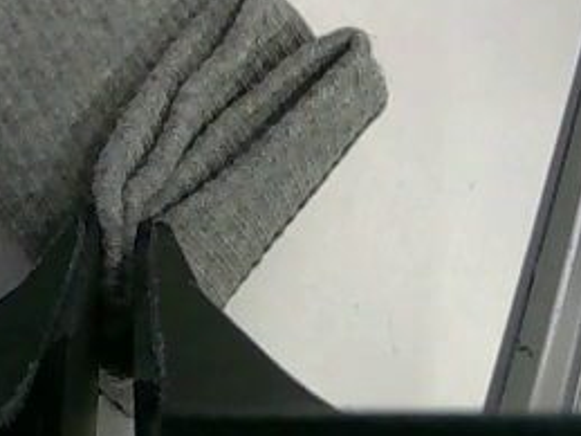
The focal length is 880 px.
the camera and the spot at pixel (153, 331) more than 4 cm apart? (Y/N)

Y

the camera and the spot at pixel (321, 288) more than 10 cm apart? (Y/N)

Y

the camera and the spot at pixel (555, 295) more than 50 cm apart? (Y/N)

N

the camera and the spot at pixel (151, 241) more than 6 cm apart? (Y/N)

Y

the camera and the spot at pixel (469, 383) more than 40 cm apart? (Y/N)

N

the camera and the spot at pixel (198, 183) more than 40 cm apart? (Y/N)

N

